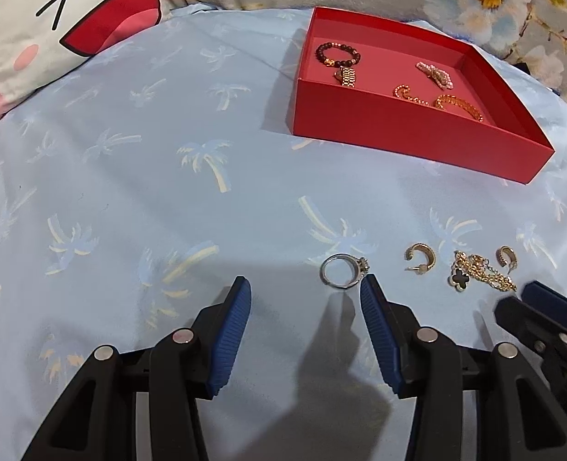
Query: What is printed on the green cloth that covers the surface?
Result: The cloth is light blue rather than green, and it is printed with palm trees.
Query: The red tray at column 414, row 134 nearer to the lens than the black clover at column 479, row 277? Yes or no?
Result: No.
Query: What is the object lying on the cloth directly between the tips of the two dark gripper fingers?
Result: A ring
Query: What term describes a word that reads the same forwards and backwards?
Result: A palindrome
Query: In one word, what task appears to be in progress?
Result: Tidying
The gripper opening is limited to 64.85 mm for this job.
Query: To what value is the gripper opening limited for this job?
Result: The gripper opening is limited to 64.85 mm.
